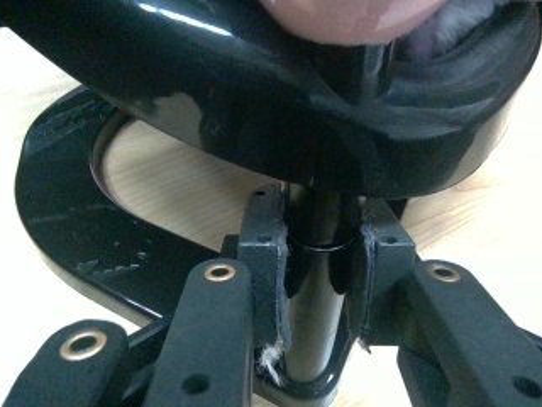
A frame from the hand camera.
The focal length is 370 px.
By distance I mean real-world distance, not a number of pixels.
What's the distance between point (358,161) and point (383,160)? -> 0.01 m
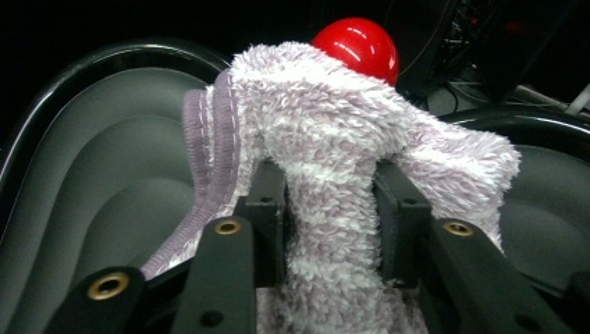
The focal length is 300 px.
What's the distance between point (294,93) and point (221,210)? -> 0.07 m
